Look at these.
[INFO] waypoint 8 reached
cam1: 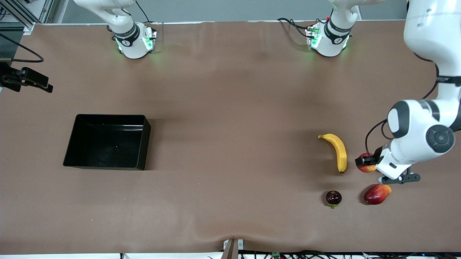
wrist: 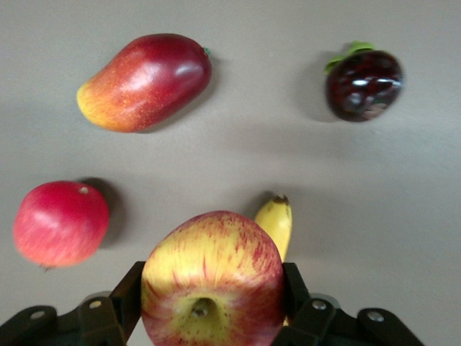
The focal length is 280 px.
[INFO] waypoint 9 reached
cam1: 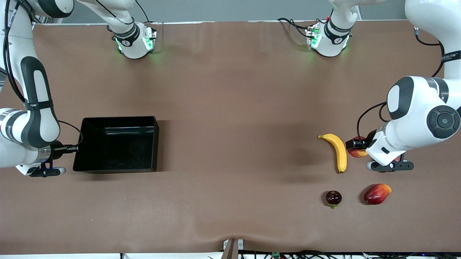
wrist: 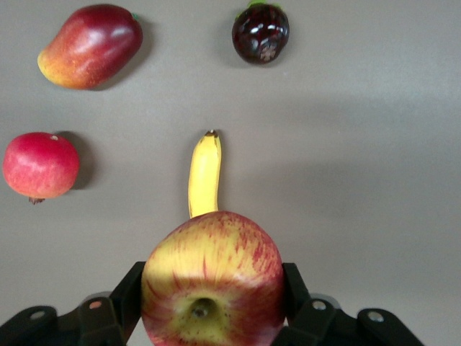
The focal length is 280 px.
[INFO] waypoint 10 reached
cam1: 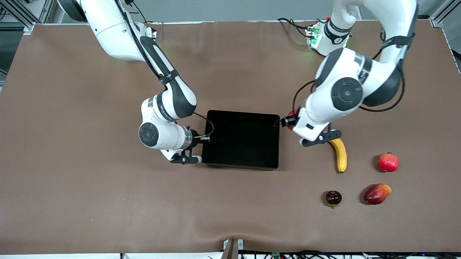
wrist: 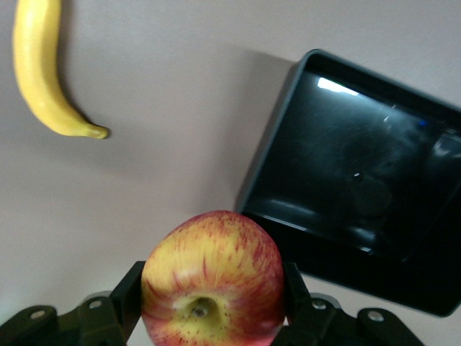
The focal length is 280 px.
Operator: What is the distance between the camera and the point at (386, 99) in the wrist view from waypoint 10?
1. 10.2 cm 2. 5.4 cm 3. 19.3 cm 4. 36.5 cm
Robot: 4
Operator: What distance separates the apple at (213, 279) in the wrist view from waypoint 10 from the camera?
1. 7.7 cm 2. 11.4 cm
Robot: 2
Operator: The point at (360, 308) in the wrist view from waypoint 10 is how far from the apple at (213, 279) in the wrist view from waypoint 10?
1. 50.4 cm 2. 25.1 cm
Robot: 1
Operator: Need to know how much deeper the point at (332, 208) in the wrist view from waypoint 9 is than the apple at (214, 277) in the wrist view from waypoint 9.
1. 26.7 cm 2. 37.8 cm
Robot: 1
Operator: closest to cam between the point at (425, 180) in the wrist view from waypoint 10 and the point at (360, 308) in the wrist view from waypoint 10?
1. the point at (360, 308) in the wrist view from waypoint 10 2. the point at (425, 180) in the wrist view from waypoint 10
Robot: 2
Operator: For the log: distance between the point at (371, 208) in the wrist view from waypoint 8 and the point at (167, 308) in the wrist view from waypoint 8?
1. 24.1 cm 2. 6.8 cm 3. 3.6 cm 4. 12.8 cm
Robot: 1
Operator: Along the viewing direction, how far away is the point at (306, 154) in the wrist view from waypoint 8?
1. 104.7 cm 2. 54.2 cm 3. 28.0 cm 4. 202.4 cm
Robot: 3
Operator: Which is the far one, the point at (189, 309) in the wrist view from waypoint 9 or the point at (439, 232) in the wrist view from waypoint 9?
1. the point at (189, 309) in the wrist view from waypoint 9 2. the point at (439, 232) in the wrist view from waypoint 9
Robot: 2
